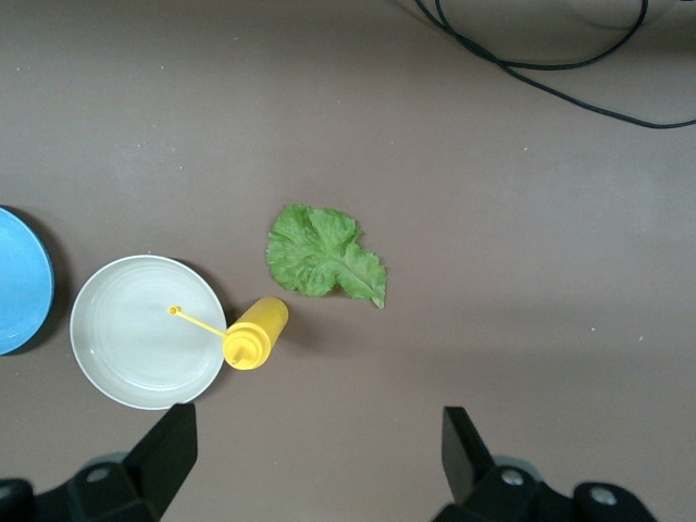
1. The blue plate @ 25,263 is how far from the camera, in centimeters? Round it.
53 centimeters
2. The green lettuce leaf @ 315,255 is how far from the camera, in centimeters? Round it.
53 centimeters
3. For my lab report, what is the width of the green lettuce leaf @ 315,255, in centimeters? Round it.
14 centimeters
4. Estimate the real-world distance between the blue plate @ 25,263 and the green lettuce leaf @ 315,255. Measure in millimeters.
369 millimeters
